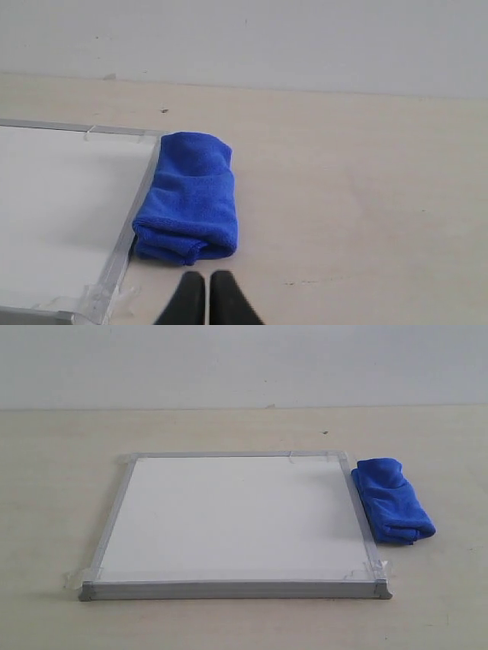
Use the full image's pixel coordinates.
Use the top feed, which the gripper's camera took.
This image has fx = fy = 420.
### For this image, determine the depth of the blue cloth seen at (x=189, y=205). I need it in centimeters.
37.9

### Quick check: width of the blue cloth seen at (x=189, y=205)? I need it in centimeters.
8.5

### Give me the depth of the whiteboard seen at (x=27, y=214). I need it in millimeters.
403

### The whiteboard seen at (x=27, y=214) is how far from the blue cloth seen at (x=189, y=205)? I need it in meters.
0.158

